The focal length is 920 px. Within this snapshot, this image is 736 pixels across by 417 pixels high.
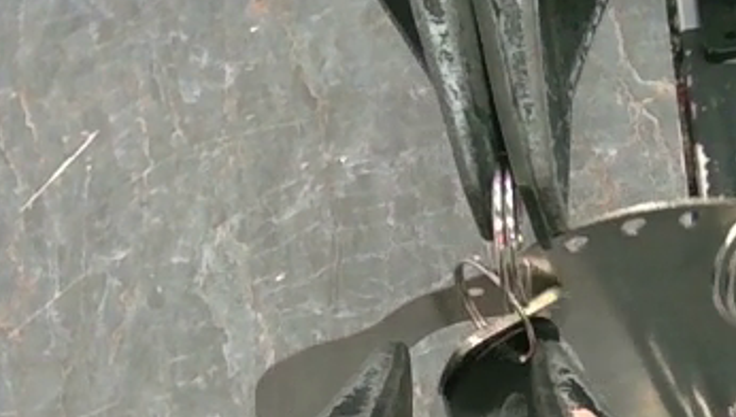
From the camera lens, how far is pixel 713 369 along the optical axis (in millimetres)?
143

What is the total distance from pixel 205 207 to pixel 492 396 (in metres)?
0.433

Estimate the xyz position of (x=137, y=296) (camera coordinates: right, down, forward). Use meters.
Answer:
(-0.130, 0.051, 0.544)

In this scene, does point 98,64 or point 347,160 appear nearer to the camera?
point 347,160

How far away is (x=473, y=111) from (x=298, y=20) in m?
0.505

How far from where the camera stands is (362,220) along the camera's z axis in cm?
51.8

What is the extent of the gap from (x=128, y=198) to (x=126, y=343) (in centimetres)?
9.8

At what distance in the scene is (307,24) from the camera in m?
0.610

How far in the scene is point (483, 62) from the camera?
0.125 m

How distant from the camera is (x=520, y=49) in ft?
0.404

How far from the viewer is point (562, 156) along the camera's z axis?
131mm

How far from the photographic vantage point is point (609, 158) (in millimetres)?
485

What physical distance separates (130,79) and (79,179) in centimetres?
7.8

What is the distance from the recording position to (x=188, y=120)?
23.71 inches

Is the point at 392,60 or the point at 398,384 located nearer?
the point at 398,384

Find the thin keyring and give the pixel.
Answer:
(509,269)

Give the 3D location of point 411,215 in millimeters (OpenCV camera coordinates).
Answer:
(25, 4, 509)

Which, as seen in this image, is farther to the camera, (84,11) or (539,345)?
(84,11)
